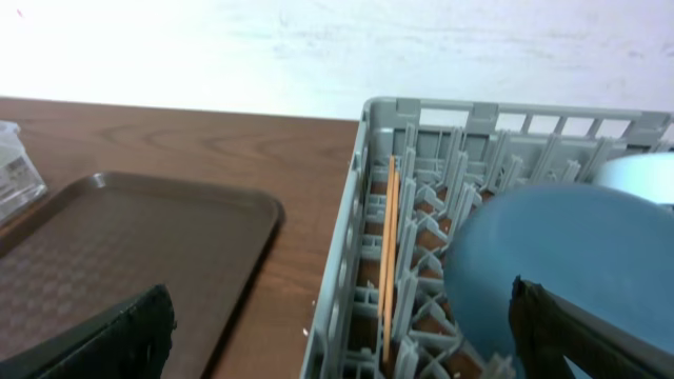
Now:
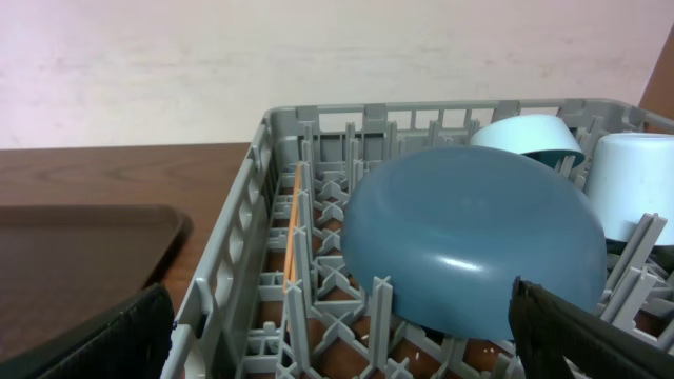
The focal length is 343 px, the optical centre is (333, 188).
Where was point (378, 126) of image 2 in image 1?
[485, 127]
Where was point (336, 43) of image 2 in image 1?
[448, 23]
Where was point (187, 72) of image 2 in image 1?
[284, 44]
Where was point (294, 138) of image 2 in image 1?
[390, 130]
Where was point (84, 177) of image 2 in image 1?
[184, 145]
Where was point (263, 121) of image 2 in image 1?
[364, 116]
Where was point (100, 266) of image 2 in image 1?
[204, 249]
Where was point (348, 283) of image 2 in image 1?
[444, 316]
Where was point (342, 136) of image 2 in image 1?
[443, 133]
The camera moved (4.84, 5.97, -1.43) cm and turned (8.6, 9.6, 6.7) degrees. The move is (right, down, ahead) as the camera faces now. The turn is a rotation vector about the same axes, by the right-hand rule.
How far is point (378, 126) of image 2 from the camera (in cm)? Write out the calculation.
Match in image 1: (485, 127)
Lens distortion: small
With the camera's turn undone = (485, 127) rotated by (-8.6, -9.6, -6.7) degrees = (414, 168)
Shift in y = 168 - 126 = 42 px
Pixels from centre = 168 - 188 = -20 px
Depth = (focal length × move down - pixels from centre × move ahead) / shift = (343 × 5.97 - (-20) × (-1.43)) / 42 = (2047.71 - 28.6) / 42 = 2019.11 / 42 = 48.1 cm
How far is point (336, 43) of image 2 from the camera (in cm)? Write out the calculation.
Match in image 1: (448, 23)
Lens distortion: small
With the camera's turn undone = (448, 23) rotated by (-8.6, -9.6, -6.7) degrees = (367, 79)
Shift in y = 79 - 43 = 36 px
Pixels from centre = 79 - 188 = -109 px
Depth = (focal length × move down - pixels from centre × move ahead) / shift = (343 × 5.97 - (-109) × (-1.43)) / 36 = (2047.71 - 155.87) / 36 = 1891.84 / 36 = 52.6 cm
